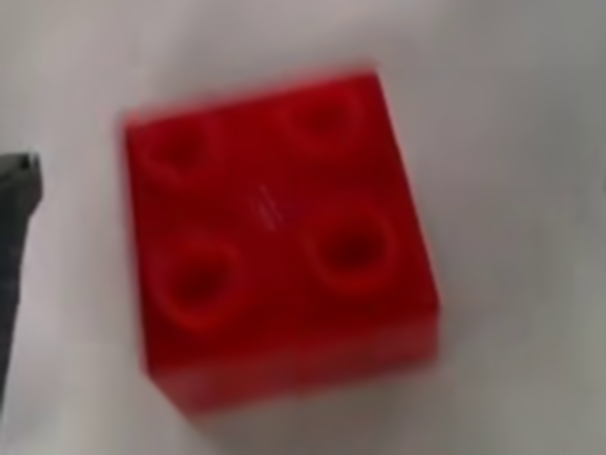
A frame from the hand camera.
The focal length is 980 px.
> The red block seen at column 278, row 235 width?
3.2 centimetres
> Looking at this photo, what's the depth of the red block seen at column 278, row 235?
10.9 centimetres
